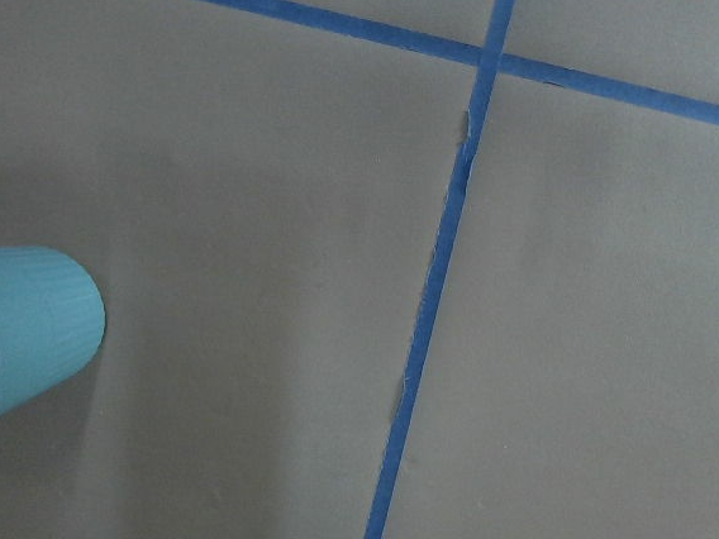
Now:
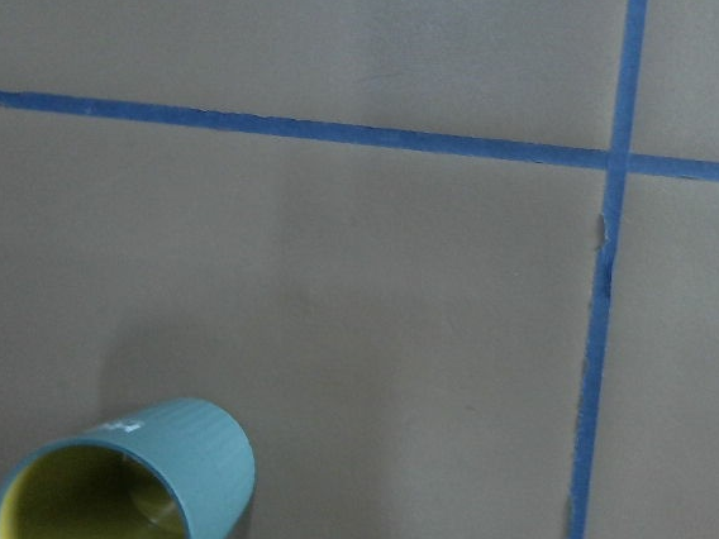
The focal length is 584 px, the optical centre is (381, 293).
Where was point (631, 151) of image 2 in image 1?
[504, 50]
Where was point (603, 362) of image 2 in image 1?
[450, 255]
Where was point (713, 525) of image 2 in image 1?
[531, 416]
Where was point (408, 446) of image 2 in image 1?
[258, 315]
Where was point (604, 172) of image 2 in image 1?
[475, 69]
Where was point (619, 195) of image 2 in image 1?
[486, 93]
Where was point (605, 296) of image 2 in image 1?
[460, 192]
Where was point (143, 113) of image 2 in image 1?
out of view
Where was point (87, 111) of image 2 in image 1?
out of view
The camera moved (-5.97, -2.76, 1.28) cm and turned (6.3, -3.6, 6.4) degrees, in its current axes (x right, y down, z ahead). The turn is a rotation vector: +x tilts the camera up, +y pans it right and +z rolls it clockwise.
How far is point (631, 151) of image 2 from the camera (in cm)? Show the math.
Same point in image 1: (504, 50)
Lens distortion: small
Without the rotation = (504, 50) rotated by (-6.3, 3.6, -6.4) degrees = (513, 106)
Parallax in x = 513 - 631 = -118 px
Pixels from centre = 513 - 381 = 132 px
Depth = (focal length * move right - pixels from centre * move ahead) / parallax = (584 * (-5.97) - 132 * 1.28) / (-118) = (-3486.48 - 168.96) / (-118) = -3655.44 / (-118) = 31.0 cm
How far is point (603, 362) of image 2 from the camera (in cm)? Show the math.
Same point in image 1: (450, 255)
Lens distortion: small
Without the rotation = (450, 255) rotated by (-6.3, 3.6, -6.4) degrees = (486, 310)
Parallax in x = 486 - 603 = -117 px
Pixels from centre = 486 - 381 = 105 px
Depth = (focal length * move right - pixels from centre * move ahead) / parallax = (584 * (-5.97) - 105 * 1.28) / (-117) = (-3486.48 - 134.4) / (-117) = -3620.88 / (-117) = 30.9 cm
